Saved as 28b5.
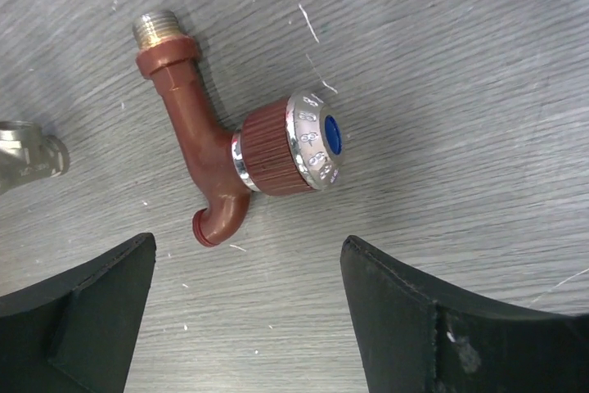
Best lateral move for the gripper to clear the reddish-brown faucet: left.
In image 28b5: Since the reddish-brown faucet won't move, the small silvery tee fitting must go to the right in the image to meet it.
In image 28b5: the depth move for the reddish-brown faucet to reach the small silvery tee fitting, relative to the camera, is farther
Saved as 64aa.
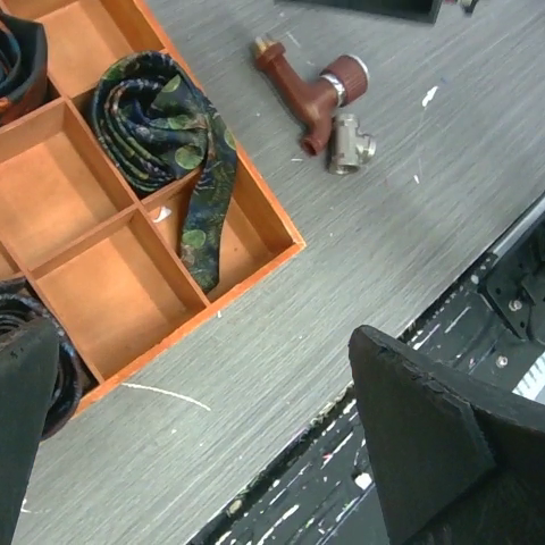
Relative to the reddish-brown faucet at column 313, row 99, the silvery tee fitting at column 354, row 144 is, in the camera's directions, 4 cm right, 4 cm down and 1 cm forward.
